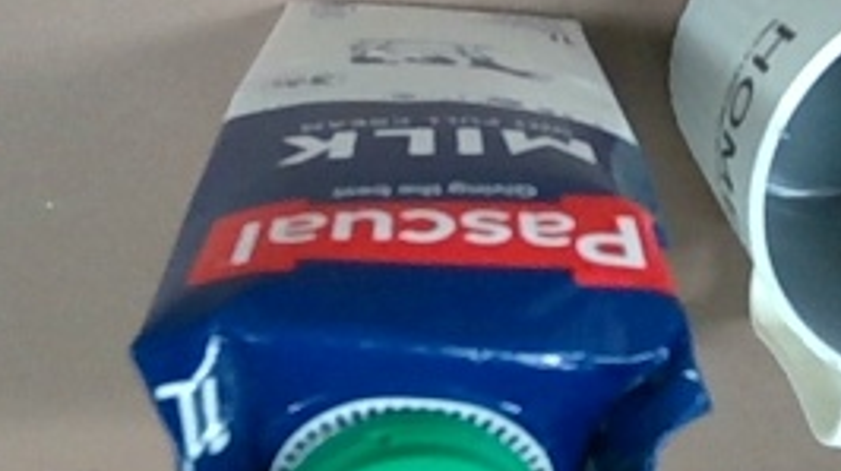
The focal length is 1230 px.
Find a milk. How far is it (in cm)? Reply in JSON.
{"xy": [415, 384], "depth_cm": 13.1}
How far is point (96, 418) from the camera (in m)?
0.337
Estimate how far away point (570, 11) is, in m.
0.307
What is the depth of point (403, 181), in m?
0.168
